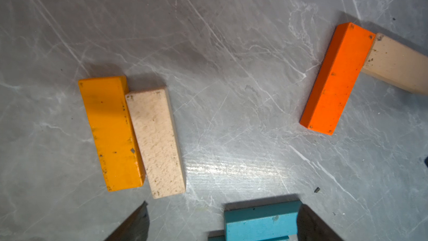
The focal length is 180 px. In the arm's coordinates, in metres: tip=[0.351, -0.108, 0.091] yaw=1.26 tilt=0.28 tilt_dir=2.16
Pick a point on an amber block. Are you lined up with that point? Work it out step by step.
Amber block: at (110, 134)
Going straight down, the gripper lands at: (210, 150)
Error right in the image: about -0.078 m
Error up in the image: about 0.026 m
Image right, in the arm's axes = (cos(yaw), sin(yaw)) = (cos(1.26), sin(1.26)) = (0.306, 0.952)
Image up, in the arm's axes = (-sin(yaw), cos(yaw)) = (-0.952, 0.306)
Move = error right * image right + error up * image up = -0.078 * (0.306, 0.952) + 0.026 * (-0.952, 0.306) = (-0.049, -0.066) m
Goal = tip + move = (0.351, -0.108) + (-0.049, -0.066) = (0.302, -0.174) m
Distance to move = sqrt((-0.049)^2 + (-0.066)^2) = 0.082 m
Lined up (within 0.02 m)? 0.082 >= 0.02, so no
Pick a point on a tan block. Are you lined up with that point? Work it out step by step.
Tan block: at (155, 142)
Going straight down, the gripper lands at: (210, 150)
Error right in the image: about -0.045 m
Error up in the image: about 0.017 m
Image right, in the arm's axes = (cos(yaw), sin(yaw)) = (cos(1.26), sin(1.26)) = (0.306, 0.952)
Image up, in the arm's axes = (-sin(yaw), cos(yaw)) = (-0.952, 0.306)
Move = error right * image right + error up * image up = -0.045 * (0.306, 0.952) + 0.017 * (-0.952, 0.306) = (-0.030, -0.038) m
Goal = tip + move = (0.351, -0.108) + (-0.030, -0.038) = (0.321, -0.146) m
Distance to move = sqrt((-0.030)^2 + (-0.038)^2) = 0.048 m
Lined up (within 0.02 m)? 0.048 >= 0.02, so no
